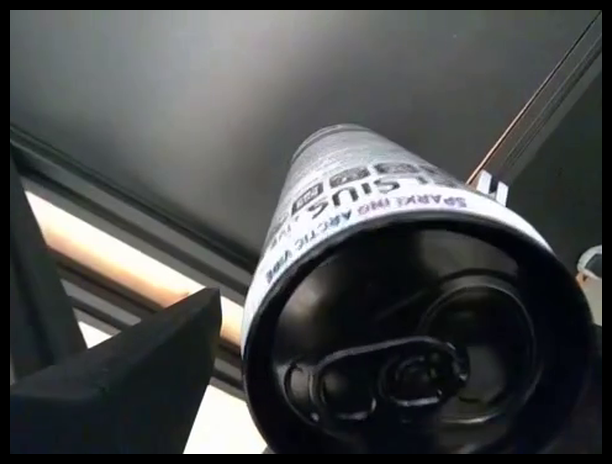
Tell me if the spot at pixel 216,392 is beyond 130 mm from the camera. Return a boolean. True
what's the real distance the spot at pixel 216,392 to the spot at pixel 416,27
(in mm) Around 236 mm.
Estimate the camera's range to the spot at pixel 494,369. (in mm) Around 71 mm.
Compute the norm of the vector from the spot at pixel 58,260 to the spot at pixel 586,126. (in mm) Around 292 mm.
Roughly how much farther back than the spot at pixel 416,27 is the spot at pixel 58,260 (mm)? Around 33 mm.
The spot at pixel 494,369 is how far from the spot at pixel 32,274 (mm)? Around 137 mm.
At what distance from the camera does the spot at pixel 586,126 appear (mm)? Around 204 mm.
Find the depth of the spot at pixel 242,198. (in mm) Around 220 mm.
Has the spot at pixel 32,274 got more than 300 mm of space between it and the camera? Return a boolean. False
